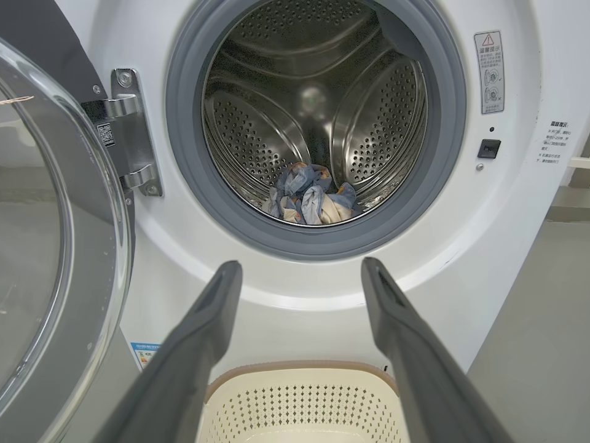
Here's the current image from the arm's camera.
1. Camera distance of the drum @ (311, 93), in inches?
24.1 in
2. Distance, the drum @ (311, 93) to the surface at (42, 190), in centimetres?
51.0 cm
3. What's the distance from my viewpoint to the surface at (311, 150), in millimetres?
669 mm
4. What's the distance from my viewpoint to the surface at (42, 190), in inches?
8.7 in
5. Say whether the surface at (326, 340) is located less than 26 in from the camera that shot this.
Yep
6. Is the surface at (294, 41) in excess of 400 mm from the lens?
Yep
